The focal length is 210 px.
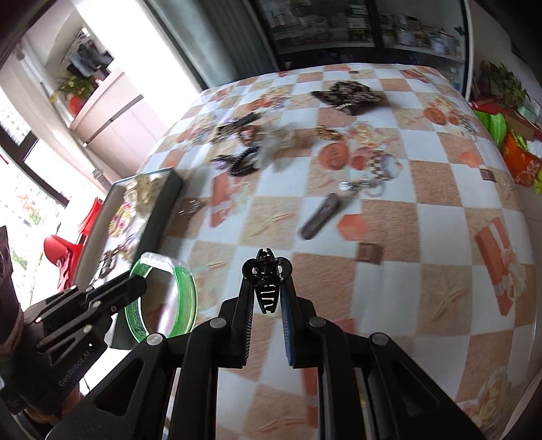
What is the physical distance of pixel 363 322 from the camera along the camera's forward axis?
148 mm

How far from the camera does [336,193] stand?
215mm

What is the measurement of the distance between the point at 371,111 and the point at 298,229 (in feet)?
0.771

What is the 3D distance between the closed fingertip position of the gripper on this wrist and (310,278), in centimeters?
6.8

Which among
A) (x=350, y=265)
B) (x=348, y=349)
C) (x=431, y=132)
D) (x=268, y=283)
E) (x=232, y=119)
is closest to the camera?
(x=348, y=349)

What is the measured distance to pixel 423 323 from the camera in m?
0.125

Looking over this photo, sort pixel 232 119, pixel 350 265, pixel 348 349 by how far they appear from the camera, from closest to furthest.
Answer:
pixel 348 349 → pixel 350 265 → pixel 232 119

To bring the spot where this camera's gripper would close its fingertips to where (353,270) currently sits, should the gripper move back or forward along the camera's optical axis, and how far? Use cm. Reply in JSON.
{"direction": "forward", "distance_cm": 4.3}

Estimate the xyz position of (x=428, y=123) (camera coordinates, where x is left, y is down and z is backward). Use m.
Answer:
(-0.243, -0.162, -0.209)

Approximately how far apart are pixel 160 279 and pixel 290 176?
21.6 cm

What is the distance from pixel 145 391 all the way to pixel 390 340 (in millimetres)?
88

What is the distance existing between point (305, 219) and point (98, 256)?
0.401m

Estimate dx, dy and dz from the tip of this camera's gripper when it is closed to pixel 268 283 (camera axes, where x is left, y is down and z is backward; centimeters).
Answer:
(0.0, -0.8, 1.7)

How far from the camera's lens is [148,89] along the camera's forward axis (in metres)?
0.586

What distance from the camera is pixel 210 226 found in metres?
0.257

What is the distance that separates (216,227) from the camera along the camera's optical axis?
25.2cm

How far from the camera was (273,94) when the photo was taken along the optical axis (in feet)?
1.260

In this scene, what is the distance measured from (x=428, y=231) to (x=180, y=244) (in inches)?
11.54

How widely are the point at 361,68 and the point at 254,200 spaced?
43.7cm

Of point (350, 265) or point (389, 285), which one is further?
point (350, 265)

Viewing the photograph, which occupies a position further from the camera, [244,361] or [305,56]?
[305,56]

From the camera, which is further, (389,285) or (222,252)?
(222,252)

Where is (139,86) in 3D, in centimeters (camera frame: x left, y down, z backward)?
(50.5, -58.0, -56.8)

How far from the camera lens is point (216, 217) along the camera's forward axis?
0.857ft

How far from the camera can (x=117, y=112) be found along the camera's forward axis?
834 mm

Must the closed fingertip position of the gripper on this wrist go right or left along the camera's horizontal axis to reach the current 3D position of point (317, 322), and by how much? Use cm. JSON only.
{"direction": "right", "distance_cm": 2.0}

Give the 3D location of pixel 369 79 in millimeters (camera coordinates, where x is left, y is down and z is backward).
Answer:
(-217, -320, -311)
